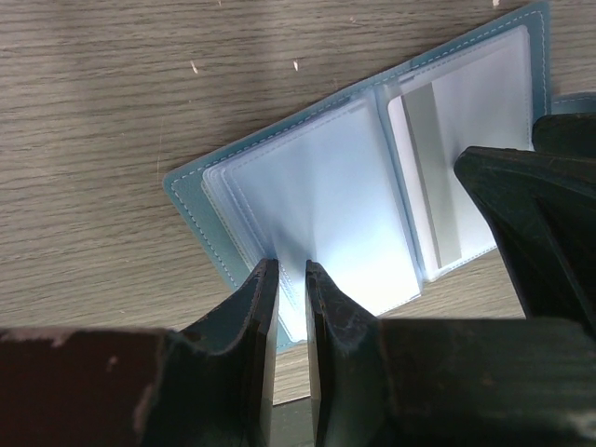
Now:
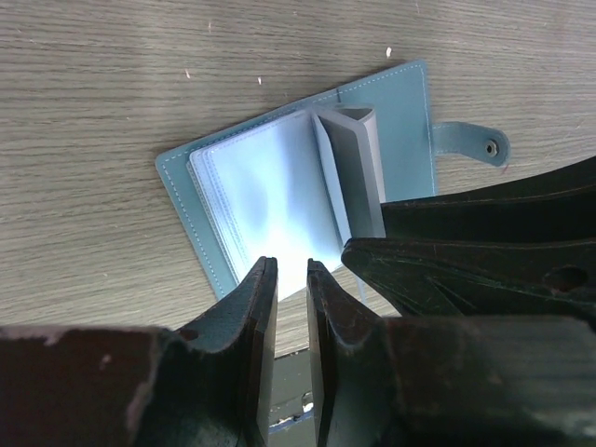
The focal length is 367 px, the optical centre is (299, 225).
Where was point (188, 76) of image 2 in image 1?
[195, 71]
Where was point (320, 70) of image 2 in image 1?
[386, 40]
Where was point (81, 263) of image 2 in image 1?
[94, 300]
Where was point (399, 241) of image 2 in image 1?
moved
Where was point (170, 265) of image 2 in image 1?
[196, 300]
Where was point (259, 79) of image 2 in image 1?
[295, 64]
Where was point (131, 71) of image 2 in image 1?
[119, 72]
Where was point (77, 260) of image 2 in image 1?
[89, 298]
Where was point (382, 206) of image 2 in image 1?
moved
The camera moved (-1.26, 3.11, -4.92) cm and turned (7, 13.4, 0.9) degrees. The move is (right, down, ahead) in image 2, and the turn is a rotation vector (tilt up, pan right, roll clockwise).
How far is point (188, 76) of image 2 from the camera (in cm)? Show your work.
In image 1: (195, 71)
Lens distortion: small
With the camera's turn undone = (195, 71) rotated by (-7, -13.4, -0.9) degrees = (99, 112)
Shift in x = 99 − 188 = -89 px
Pixels from centre = 99 − 299 = -200 px
Depth = (focal length × move right − pixels from centre × move ahead) / shift = (367 × (-1.26) − (-200) × (-4.92)) / (-89) = (-462.42 − 984) / (-89) = -1446.42 / (-89) = 16.3 cm
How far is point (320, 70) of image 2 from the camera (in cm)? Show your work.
In image 1: (386, 40)
Lens distortion: small
With the camera's turn undone = (386, 40) rotated by (-7, -13.4, -0.9) degrees = (294, 97)
Shift in y = 97 − 70 = 27 px
Pixels from centre = 97 − 225 = -128 px
Depth = (focal length × move down − pixels from centre × move ahead) / shift = (367 × 3.11 − (-128) × (-4.92)) / 27 = (1141.37 − 629.76) / 27 = 511.61 / 27 = 18.9 cm
